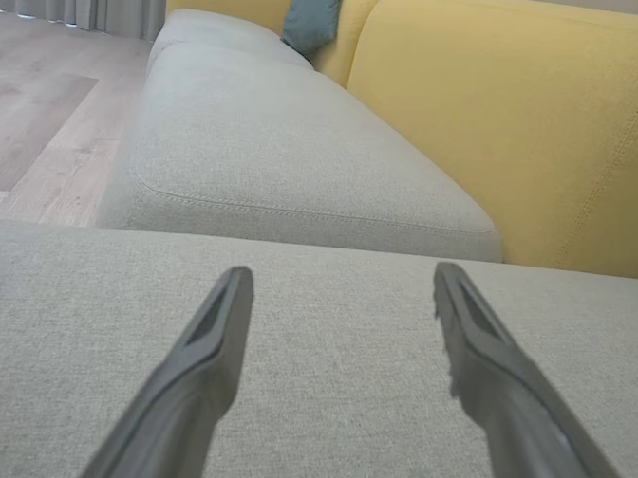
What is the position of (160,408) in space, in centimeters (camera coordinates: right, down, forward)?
(-2.3, 2.5, 7.0)

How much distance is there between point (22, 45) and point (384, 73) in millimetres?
2001

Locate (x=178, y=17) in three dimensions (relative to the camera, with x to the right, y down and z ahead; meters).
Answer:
(-0.608, -0.959, 2.019)

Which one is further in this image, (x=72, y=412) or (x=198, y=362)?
(x=72, y=412)

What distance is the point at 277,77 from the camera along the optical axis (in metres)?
1.140

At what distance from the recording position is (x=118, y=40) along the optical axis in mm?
3051

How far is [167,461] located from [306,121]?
0.773 meters

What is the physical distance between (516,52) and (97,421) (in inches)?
32.53

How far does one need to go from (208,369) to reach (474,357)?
0.044m

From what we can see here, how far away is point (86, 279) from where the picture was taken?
30.1 cm

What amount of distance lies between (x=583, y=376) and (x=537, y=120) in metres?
0.512

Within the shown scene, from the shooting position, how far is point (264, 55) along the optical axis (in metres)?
1.483

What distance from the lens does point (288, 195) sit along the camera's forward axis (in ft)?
1.911

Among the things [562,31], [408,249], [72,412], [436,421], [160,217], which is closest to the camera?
[72,412]

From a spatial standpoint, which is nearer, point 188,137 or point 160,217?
point 160,217

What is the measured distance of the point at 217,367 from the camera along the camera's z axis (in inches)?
3.12

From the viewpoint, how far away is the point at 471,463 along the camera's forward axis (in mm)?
228

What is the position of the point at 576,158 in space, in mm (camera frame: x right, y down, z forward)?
(363, -113, 636)

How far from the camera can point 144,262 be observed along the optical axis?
33.5 centimetres

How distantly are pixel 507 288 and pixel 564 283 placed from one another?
0.093 meters

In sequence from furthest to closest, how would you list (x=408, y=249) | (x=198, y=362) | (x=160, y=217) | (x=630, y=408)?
(x=408, y=249), (x=160, y=217), (x=630, y=408), (x=198, y=362)

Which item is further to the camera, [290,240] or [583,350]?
[290,240]

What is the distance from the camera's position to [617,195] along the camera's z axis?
2.020ft
